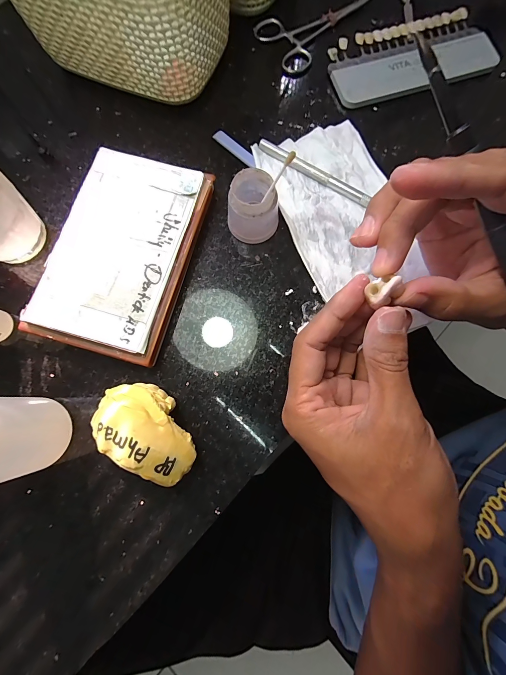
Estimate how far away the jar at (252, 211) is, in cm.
21.5
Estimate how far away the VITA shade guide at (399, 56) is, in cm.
26.0
